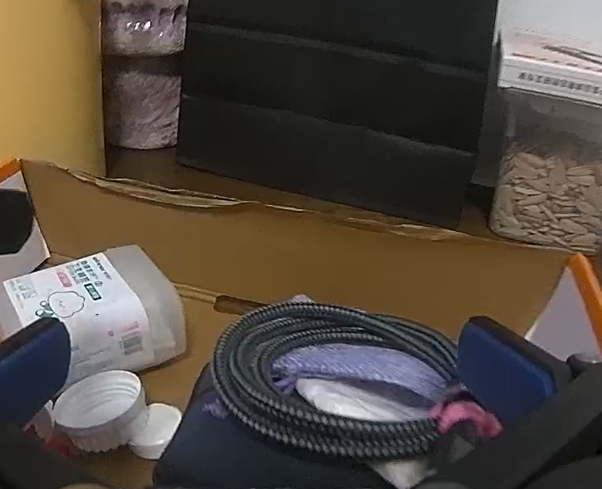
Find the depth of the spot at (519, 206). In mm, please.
Roughly 445 mm
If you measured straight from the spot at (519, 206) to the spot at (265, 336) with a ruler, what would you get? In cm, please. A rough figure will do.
Roughly 31 cm
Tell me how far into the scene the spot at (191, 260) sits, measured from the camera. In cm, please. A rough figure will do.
Roughly 35 cm
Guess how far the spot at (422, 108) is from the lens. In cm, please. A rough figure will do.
Roughly 44 cm
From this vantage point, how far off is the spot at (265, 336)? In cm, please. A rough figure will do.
Roughly 20 cm
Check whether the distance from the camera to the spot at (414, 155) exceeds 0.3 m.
Yes
